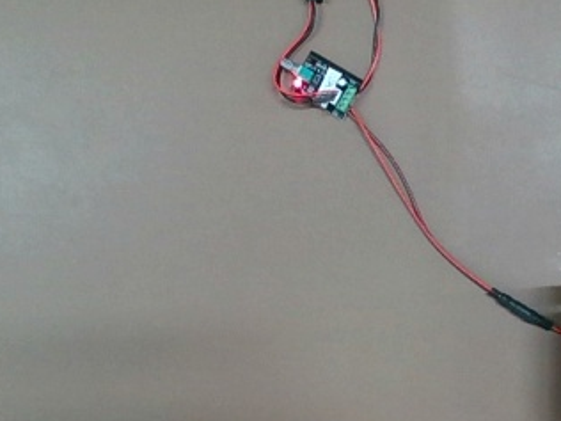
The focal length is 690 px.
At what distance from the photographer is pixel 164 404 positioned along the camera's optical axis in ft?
1.972

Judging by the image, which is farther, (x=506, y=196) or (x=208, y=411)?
(x=208, y=411)

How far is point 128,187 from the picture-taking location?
23.82 inches

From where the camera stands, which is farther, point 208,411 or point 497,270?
point 208,411

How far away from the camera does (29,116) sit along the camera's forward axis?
2.025ft

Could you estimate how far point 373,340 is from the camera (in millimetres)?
573

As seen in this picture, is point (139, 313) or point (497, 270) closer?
point (497, 270)

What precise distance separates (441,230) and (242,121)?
7.37 inches

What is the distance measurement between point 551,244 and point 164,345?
13.39 inches

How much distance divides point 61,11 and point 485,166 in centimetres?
37.0

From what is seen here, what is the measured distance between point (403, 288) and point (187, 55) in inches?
10.30

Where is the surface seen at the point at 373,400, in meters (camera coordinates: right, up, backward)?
(0.080, -0.163, -0.573)

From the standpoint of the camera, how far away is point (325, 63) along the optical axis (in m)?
0.572

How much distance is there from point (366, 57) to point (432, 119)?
73 millimetres

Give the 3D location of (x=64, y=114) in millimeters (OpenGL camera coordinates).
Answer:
(-177, 77, -613)

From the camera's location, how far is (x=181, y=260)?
1.963 feet

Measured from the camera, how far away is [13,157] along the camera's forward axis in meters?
0.620

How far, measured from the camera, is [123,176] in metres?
0.605

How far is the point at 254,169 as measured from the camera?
23.18 inches

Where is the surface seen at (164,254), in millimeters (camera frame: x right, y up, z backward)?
(-97, -39, -600)

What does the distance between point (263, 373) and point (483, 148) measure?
26.5cm
